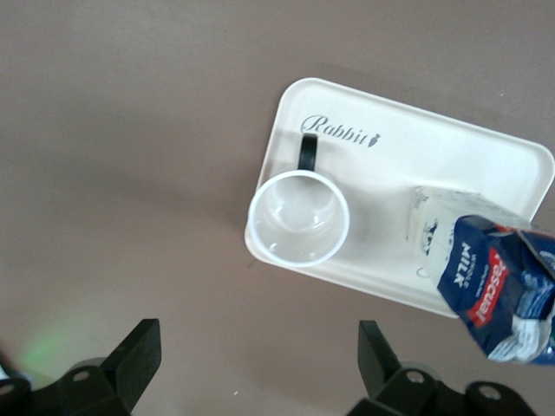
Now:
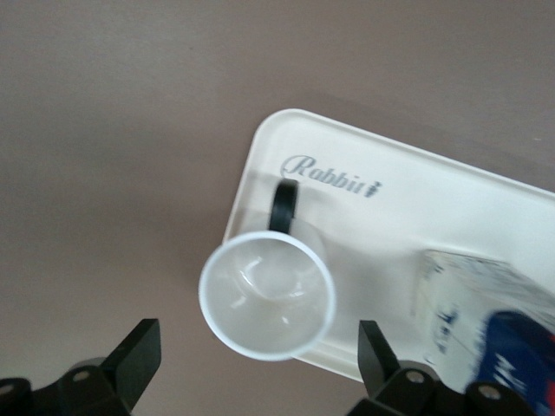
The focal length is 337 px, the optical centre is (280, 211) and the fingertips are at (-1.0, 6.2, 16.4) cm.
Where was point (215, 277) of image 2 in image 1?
[258, 210]
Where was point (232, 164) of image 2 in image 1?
[262, 124]
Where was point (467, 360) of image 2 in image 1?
[443, 254]
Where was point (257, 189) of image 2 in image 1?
[282, 144]
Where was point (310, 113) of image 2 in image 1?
[324, 80]
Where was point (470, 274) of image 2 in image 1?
[448, 199]
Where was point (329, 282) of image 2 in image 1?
[345, 206]
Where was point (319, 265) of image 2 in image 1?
[337, 194]
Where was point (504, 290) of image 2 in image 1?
[472, 208]
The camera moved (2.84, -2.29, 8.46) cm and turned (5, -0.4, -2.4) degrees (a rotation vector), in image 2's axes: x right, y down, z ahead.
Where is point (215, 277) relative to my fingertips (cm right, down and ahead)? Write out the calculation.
In image 1: (258, 210)
Lens distortion: small
Corrected for the turn = (258, 210) rotated by (-5, 0.4, 2.4) degrees = (260, 239)
Parallax in x = 260 − 215 = 45 px
Pixels from centre = 260 − 280 = -20 px
Depth = (focal length × move right − pixels from centre × move ahead) / parallax = (337 × 2.84 − (-20) × 8.46) / 45 = (957.08 − (-169.2)) / 45 = 1126.28 / 45 = 25.0 cm
Right of the camera = (x − centre x) × depth / focal length = (215 − 280) × 25.0 / 337 = -4.8 cm
Down from the camera = (y − centre y) × depth / focal length = (277 − 211) × 25.0 / 337 = 4.9 cm
Offset = (right, down, depth) − fingertips = (-4.8, 4.9, 25.0) − (-1.0, 6.2, 16.4) = (-3.8, -1.3, 8.6) cm
Would the fingertips close on that exact spot? no
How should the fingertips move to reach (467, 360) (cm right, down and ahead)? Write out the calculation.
In image 1: (443, 254)
Lens distortion: small
Corrected for the turn = (443, 254) rotated by (-5, 0.4, 2.4) degrees = (446, 292)
Parallax in y = 292 − 360 = -68 px
Pixels from centre = 292 − 211 = 81 px
Depth = (focal length × move down − pixels from centre × move ahead) / parallax = (337 × (-2.29) − 81 × 8.46) / (-68) = (-771.73 − 685.26) / (-68) = -1456.99 / (-68) = 21.4 cm
Right of the camera ≈ 12.0 cm
Down from the camera ≈ 9.7 cm
Offset = (right, down, depth) − fingertips = (12.0, 9.7, 21.4) − (-1.0, 6.2, 16.4) = (13.0, 3.5, 5.0) cm
Would the fingertips close on that exact spot? no
